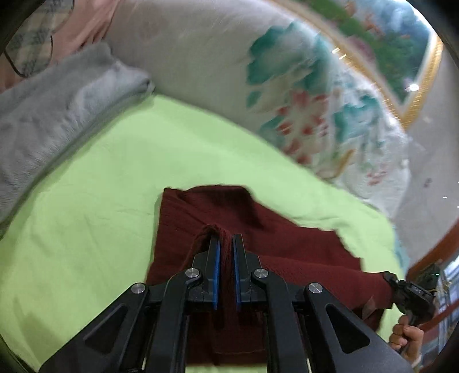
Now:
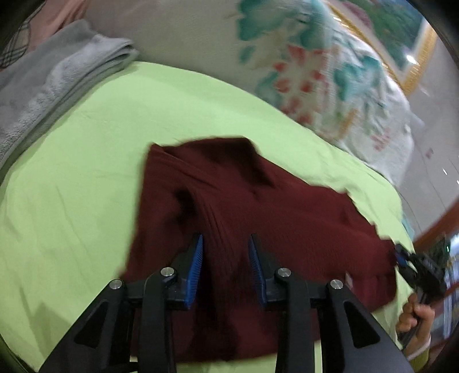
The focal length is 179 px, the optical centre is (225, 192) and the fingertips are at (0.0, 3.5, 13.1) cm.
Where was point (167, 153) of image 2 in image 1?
[178, 197]
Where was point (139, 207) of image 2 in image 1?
[155, 240]
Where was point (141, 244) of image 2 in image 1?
[158, 267]
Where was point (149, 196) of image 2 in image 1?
[163, 232]
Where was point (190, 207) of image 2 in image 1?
[197, 243]
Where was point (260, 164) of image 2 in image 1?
[254, 209]
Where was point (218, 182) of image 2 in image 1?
[219, 224]
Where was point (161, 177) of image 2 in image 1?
[173, 218]
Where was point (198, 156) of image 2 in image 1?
[203, 200]
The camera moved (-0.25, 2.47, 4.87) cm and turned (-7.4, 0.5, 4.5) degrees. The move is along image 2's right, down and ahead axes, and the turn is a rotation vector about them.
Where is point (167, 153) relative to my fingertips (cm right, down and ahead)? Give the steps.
Match in image 1: (178, 197)
Lens distortion: too large to triangulate
Estimated depth ≈ 19.2 cm
Right of the camera ≈ -6.6 cm
Down from the camera ≈ -4.5 cm
From the fingertips = (right, down, depth) - fingertips = (-6.6, -4.5, 19.2) - (0.0, 3.5, 13.1) = (-6.6, -8.0, 6.1) cm
Would closing now pinch that exact spot? no
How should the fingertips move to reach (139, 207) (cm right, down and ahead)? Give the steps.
Match in image 1: (155, 240)
Lens distortion: small
Without the rotation = (155, 240) rotated by (7.4, -0.5, -4.5) degrees = (158, 221)
Disparity in x = 158 - 139 = 19 px
Pixels from centre = 158 - 225 = -67 px
Depth = (focal length · move right - pixels from centre · move ahead) / disparity = (179 · (-0.25) - (-67) · 4.87) / 19 = (-44.75 - (-326.29)) / 19 = 281.54 / 19 = 14.8 cm
Right of the camera ≈ -7.8 cm
Down from the camera ≈ 1.3 cm
From the fingertips = (right, down, depth) - fingertips = (-7.8, 1.3, 14.8) - (0.0, 3.5, 13.1) = (-7.8, -2.2, 1.7) cm
Would closing now pinch that exact spot? no
